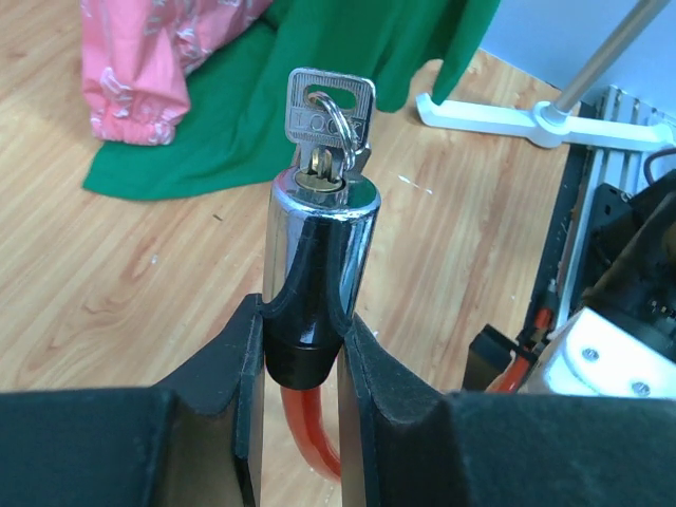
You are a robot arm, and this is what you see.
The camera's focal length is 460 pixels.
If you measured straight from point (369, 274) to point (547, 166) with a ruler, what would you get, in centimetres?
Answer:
30.7 cm
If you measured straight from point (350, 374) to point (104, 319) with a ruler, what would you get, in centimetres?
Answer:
34.9 cm
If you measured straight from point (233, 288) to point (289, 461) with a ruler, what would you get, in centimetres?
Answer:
15.7 cm
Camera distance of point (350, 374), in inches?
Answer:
3.8 in
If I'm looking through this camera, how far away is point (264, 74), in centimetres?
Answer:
47.2 cm
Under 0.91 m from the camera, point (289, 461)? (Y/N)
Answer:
Y
